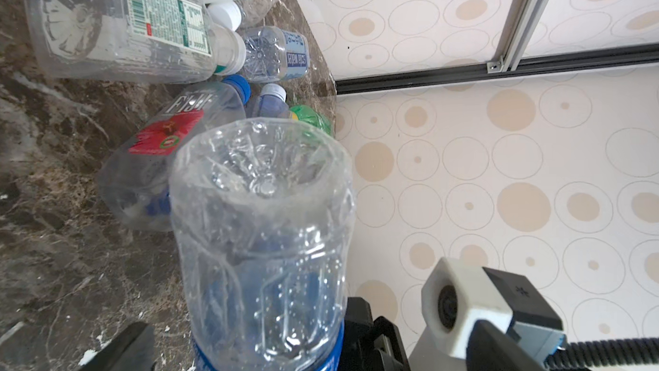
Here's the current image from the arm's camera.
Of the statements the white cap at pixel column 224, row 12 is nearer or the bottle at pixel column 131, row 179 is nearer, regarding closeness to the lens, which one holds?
the bottle is nearer
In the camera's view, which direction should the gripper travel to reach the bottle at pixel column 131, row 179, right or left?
left
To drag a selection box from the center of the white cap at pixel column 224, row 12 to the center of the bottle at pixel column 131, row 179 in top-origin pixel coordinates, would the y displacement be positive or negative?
positive
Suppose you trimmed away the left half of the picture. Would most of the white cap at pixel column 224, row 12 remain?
no
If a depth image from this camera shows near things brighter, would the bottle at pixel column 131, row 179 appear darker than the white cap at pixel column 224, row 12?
no
